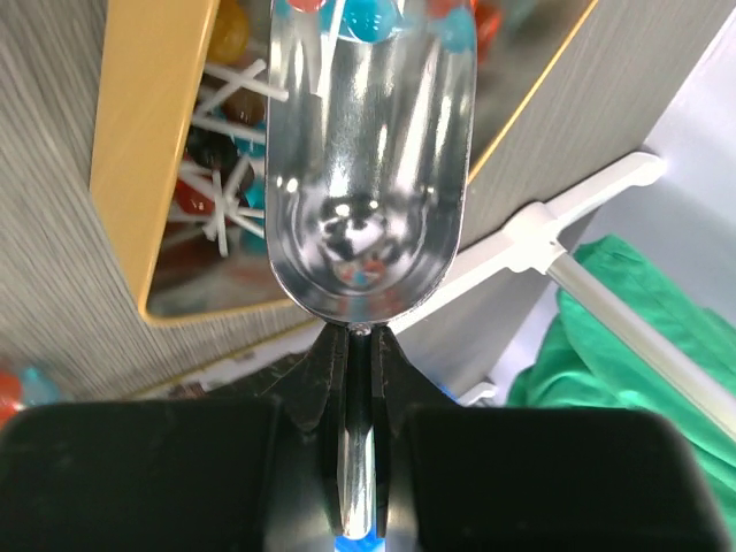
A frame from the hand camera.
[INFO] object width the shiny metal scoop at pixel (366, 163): 5.6 centimeters
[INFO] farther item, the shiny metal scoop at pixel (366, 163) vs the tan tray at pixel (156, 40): the shiny metal scoop
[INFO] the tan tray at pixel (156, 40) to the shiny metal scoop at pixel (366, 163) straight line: 5.8 centimeters
